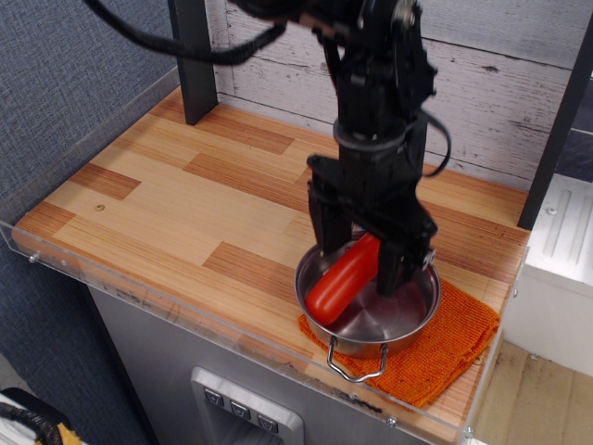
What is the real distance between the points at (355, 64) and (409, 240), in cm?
10.3
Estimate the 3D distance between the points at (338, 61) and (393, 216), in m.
0.091
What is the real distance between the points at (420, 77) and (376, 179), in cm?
6.0
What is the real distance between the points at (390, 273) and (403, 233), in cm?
2.8
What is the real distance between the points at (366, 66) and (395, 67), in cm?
2.7
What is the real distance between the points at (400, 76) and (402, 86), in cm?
0.7
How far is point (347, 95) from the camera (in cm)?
29.5
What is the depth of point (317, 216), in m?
0.375
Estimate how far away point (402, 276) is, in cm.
36.0
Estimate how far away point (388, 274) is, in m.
0.340
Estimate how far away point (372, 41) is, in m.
0.250
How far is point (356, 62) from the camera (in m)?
0.296
